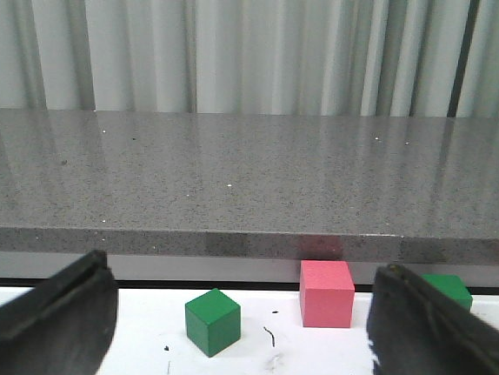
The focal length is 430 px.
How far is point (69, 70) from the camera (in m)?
1.141
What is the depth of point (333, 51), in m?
1.075
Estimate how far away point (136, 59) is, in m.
1.128
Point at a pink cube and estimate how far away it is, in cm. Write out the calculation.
Location: (327, 289)
Opposite edges: (327, 261), (327, 326)
Size in the image = 326 − 261 = 65 px
Actual size ≈ 8.1 cm
Distance from the camera = focal length × actual size ÷ size in the image = 430 × 8.1 ÷ 65 = 53.6 cm
